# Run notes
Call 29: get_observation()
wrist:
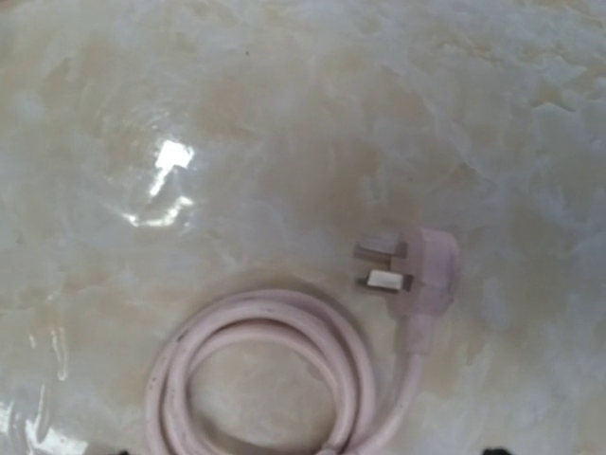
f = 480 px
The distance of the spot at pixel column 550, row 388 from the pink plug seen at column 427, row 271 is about 11.0 cm.
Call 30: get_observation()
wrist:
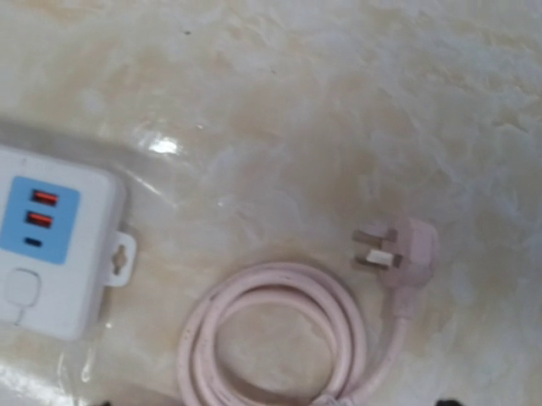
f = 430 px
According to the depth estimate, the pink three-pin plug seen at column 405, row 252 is 20.2 cm from the camera.
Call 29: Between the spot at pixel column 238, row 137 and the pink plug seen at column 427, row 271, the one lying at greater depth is the spot at pixel column 238, row 137.
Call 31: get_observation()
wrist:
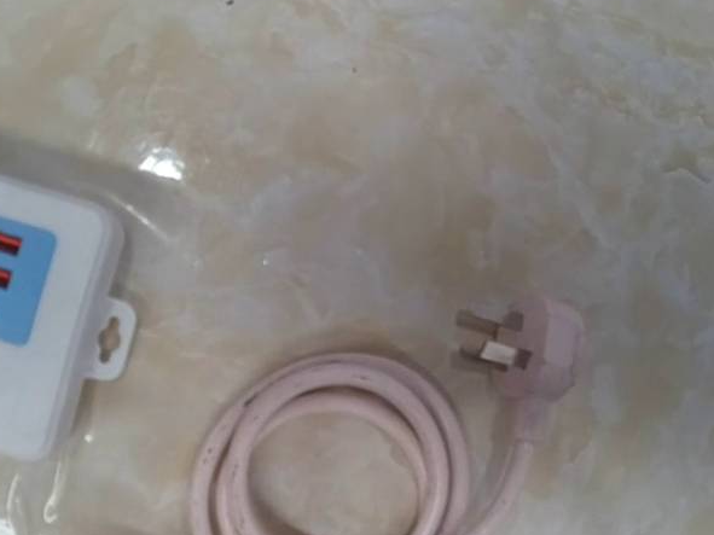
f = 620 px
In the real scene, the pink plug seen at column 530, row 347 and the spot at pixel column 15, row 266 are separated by 16.2 cm, point to point.
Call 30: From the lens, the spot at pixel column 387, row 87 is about 23.9 cm away.
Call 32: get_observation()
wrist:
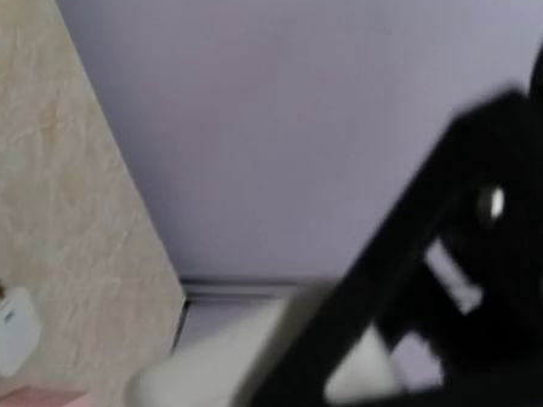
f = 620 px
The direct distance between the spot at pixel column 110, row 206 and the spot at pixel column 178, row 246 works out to 22.9 cm.
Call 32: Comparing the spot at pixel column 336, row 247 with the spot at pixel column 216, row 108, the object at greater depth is the spot at pixel column 336, row 247.
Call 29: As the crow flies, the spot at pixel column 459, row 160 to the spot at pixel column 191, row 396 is 15.8 cm.
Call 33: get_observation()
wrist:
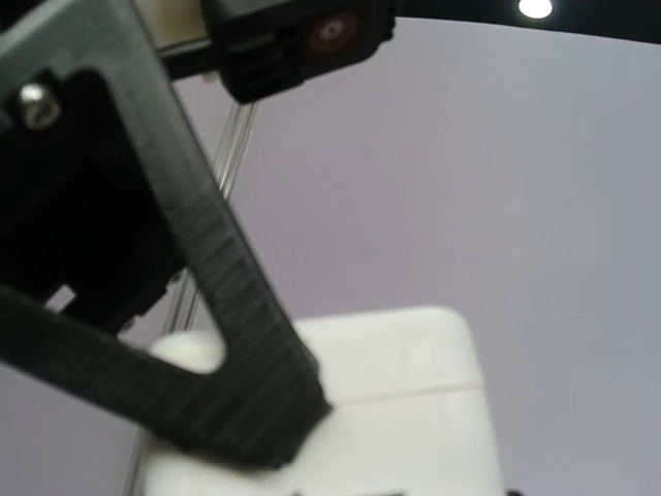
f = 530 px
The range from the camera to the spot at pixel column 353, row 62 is 15.5 cm.
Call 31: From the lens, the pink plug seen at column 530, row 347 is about 20.0 cm away.
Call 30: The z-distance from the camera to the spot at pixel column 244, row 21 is 23.1 cm.
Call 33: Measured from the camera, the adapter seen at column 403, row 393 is 7.3 cm away.
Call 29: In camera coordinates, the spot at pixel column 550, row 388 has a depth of 21.8 cm.
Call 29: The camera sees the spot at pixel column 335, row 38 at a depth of 21.1 cm.
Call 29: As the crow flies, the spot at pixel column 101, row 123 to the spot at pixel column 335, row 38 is 11.0 cm.
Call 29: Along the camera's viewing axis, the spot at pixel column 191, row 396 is 19.4 cm out.
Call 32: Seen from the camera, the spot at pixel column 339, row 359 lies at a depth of 12.2 cm.
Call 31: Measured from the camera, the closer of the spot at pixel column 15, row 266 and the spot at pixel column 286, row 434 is the spot at pixel column 15, row 266.
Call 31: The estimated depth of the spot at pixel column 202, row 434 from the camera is 20.0 cm.
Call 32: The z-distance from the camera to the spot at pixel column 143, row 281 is 75.4 cm.
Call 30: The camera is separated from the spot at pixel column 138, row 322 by 20.9 cm.
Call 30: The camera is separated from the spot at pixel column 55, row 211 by 17.9 cm.
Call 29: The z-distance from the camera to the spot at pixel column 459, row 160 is 21.6 cm.
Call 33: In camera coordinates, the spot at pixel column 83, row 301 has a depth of 14.2 cm.
